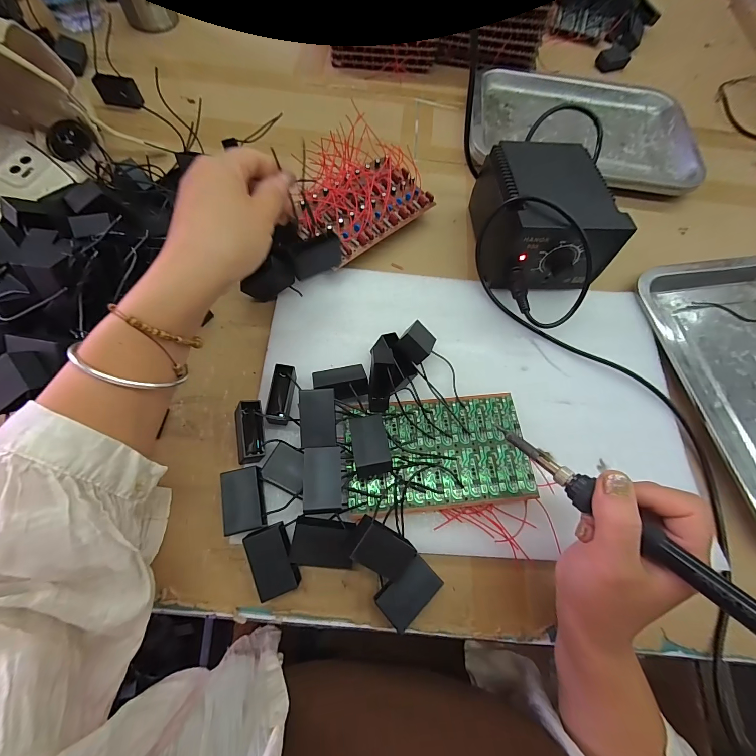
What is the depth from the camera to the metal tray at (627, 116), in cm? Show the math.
Opposite edges: (469, 125), (703, 160)
Physical size parallel to the image plane ≈ 34.1 cm
Size in the image = √((703 − 469)² + (160 − 125)²) = 237 px
Focal length ≈ 330 px
Depth = focal length × physical size / size in the image = 330 × 34.1 / 237 = 47.5 cm
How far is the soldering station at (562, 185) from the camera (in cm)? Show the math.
Opposite edges: (472, 226), (636, 226)
Physical size parallel to the image plane ≈ 17.8 cm
Size in the image = 636 − 472 = 164 px
Depth = focal length × physical size / size in the image = 330 × 17.8 / 164 = 35.8 cm
